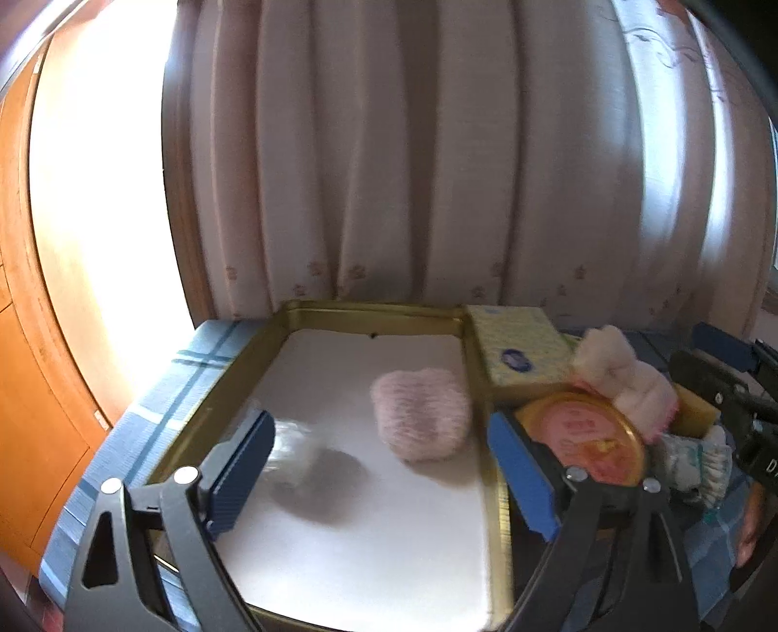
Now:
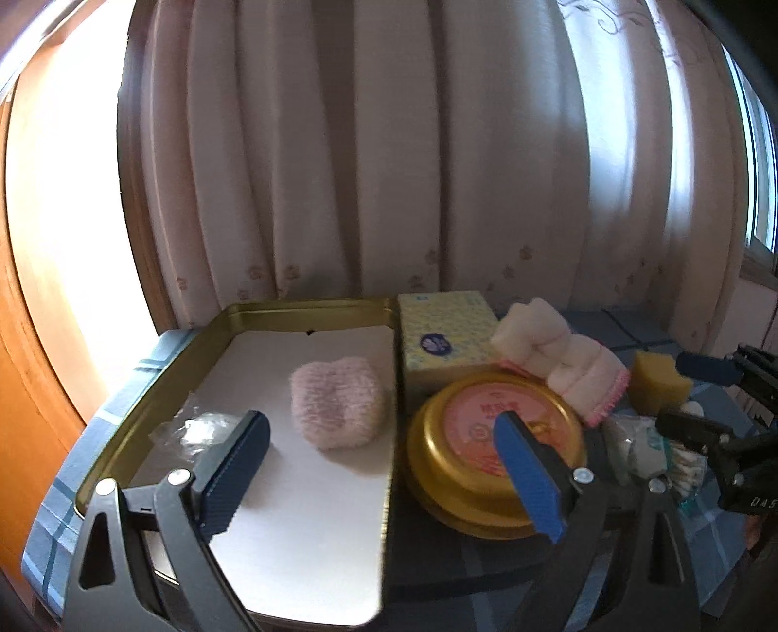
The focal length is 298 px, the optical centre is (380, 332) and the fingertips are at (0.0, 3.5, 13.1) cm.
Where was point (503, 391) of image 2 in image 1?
[580, 409]
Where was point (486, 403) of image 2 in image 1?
[567, 420]
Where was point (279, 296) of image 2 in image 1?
[339, 295]
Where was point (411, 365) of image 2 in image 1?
[497, 380]
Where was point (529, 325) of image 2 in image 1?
[607, 351]
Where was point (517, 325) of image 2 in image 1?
[597, 350]
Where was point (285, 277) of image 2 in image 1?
[349, 276]
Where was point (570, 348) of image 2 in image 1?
[636, 374]
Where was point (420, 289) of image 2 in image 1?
[482, 301]
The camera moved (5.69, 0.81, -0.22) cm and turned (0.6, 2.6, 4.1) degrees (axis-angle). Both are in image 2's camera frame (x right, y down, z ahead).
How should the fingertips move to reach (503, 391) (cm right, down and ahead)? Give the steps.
In image 1: (580, 409)
Lens distortion: too large to triangulate
Depth ≈ 17.8 cm
Right of the camera ≈ 7.9 cm
Down from the camera ≈ 3.8 cm
Offset = (right, down, depth) - fingertips = (7.9, 3.8, 17.8) - (0.0, 3.5, 13.1) = (7.9, 0.3, 4.7) cm
Would the fingertips close on that exact spot? no
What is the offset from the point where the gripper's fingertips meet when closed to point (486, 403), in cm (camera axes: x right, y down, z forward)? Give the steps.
In image 1: (567, 420)
Lens distortion: too large to triangulate
Depth ≈ 17.0 cm
Right of the camera ≈ 6.5 cm
Down from the camera ≈ 4.3 cm
Offset = (right, down, depth) - fingertips = (6.5, 4.3, 17.0) - (0.0, 3.5, 13.1) = (6.5, 0.8, 3.9) cm
Would the fingertips close on that exact spot? no
